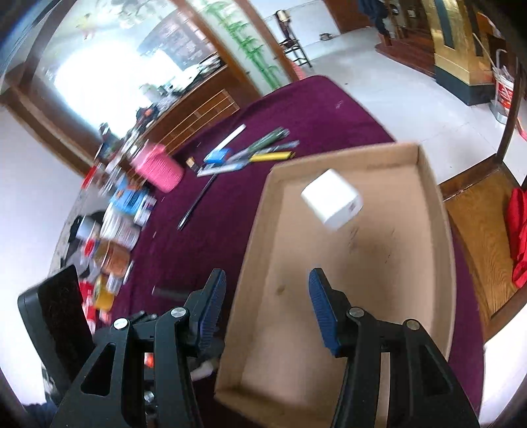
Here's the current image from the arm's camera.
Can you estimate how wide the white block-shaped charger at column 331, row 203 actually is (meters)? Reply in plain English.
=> The real-world width of the white block-shaped charger at column 331, row 203 is close to 0.052 meters.
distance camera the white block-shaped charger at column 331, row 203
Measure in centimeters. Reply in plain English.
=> The depth of the white block-shaped charger at column 331, row 203 is 20.7 centimeters.
